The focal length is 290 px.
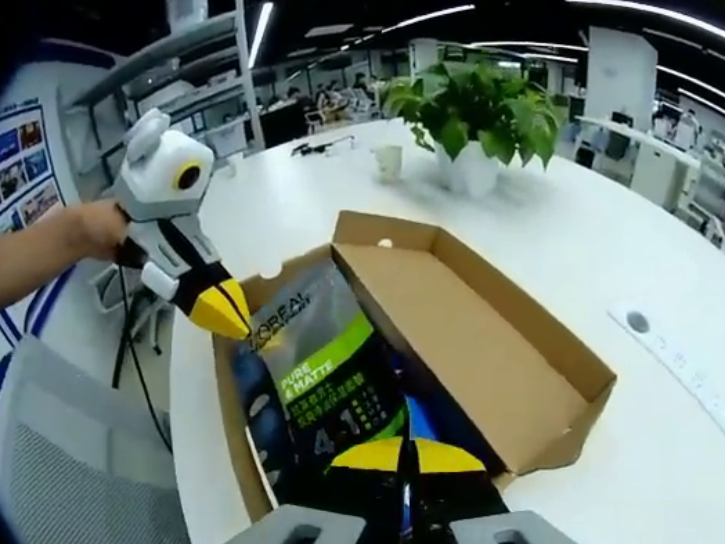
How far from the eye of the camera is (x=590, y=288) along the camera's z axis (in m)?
0.326

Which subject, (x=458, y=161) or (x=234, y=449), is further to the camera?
(x=458, y=161)

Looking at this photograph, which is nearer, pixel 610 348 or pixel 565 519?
pixel 565 519

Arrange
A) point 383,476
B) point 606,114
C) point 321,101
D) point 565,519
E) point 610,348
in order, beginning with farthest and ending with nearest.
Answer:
point 321,101
point 606,114
point 610,348
point 565,519
point 383,476

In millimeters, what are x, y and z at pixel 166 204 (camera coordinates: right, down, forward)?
(-160, -58, 194)

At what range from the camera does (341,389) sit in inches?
5.85

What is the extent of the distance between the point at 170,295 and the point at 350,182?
2.064ft

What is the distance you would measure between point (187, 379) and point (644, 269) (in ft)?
2.416

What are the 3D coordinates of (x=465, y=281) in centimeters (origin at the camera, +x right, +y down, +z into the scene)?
(12.7, 1.1, 34.7)

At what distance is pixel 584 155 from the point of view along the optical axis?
103.32 inches

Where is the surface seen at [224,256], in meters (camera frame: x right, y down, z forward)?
(-0.283, -0.036, 0.553)

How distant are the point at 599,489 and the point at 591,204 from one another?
0.629 metres

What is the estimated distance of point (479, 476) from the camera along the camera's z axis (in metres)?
0.065

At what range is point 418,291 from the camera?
0.949 feet

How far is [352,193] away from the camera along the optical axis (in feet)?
2.231

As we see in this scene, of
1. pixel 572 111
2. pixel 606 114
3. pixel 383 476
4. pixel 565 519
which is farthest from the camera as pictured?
pixel 572 111

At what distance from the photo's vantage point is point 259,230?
2.012ft

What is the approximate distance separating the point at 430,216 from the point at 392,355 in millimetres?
358

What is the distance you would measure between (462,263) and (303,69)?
20.774 ft

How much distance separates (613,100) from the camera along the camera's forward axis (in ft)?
9.260

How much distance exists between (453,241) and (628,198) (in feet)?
2.160

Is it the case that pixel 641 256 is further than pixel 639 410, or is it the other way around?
pixel 641 256

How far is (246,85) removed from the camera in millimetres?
1585
